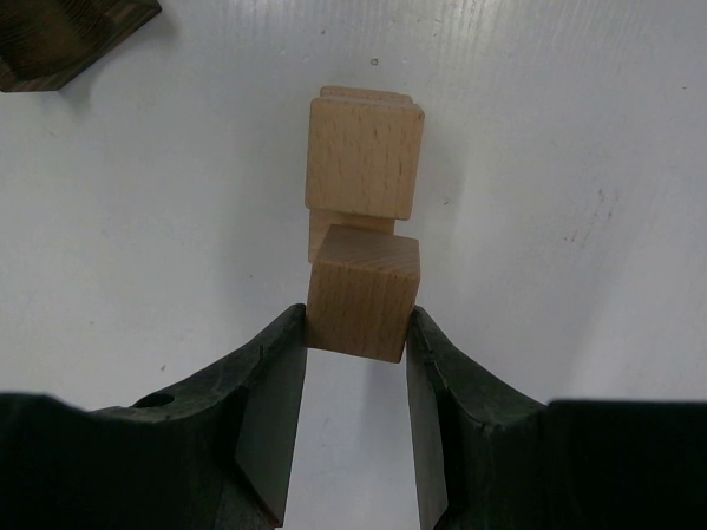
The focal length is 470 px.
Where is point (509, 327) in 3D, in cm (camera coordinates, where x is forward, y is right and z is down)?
(22.0, 7.5, 3.0)

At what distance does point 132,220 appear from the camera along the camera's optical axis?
0.217m

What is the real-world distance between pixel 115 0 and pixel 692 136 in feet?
0.728

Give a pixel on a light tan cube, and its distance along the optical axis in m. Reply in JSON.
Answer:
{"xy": [364, 294], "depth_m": 0.131}

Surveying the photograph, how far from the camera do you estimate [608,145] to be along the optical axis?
0.184 meters

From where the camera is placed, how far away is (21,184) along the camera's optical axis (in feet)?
0.705

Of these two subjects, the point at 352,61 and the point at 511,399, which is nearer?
the point at 511,399

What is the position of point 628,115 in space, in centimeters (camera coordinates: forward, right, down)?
(17.9, 11.0, -6.0)

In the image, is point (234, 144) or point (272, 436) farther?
point (234, 144)

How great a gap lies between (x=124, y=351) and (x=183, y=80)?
0.141 meters

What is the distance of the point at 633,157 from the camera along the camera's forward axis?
18.5 cm

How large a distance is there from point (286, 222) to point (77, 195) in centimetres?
9.7

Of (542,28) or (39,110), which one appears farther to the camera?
(39,110)

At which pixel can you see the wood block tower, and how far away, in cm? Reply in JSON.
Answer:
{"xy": [364, 154], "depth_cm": 12.0}

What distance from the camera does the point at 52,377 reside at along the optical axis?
25.6 cm

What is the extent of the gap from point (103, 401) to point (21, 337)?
0.175 ft

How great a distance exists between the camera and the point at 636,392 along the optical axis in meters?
0.227

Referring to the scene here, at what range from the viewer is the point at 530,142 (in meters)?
0.187

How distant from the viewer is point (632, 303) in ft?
0.687
